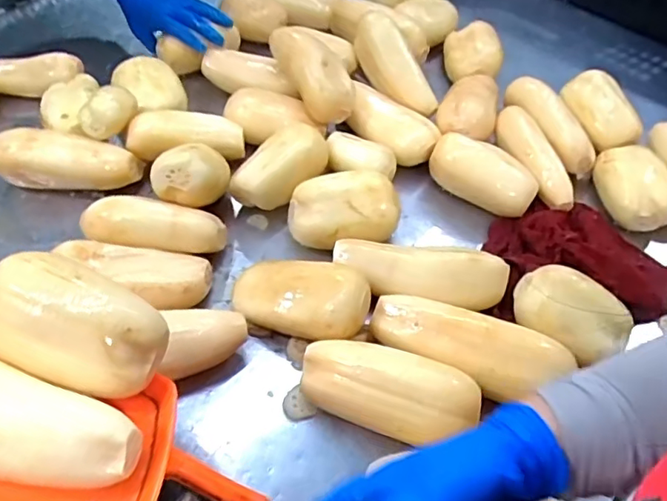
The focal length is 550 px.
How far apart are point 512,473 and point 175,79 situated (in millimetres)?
634

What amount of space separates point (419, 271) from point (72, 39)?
2.288 feet

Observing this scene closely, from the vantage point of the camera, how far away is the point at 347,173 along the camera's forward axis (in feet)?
2.10

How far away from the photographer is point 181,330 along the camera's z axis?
517 mm

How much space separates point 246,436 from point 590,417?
11.92 inches

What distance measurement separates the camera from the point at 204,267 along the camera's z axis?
0.58 meters

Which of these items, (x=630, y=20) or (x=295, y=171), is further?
(x=630, y=20)

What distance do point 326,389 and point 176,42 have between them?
21.36 inches

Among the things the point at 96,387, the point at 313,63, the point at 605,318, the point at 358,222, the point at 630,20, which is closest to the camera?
the point at 96,387

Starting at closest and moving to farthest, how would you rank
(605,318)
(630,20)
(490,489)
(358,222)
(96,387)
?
1. (490,489)
2. (96,387)
3. (605,318)
4. (358,222)
5. (630,20)

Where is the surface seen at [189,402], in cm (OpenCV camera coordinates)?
(-13.8, 14.6, 52.7)

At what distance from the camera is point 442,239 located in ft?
2.20

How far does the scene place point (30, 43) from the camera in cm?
88.0

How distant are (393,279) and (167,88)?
409mm

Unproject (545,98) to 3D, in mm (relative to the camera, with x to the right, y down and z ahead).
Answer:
(288, -205, 744)

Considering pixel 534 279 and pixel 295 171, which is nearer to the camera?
pixel 534 279

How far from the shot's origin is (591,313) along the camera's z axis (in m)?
0.54

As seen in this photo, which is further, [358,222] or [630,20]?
[630,20]

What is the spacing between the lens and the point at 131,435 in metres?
0.36

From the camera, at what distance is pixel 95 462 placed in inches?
13.65

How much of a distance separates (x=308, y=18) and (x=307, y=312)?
586 mm

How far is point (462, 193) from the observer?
0.68m

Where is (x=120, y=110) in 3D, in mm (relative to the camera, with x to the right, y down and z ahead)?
(-249, -164, 643)
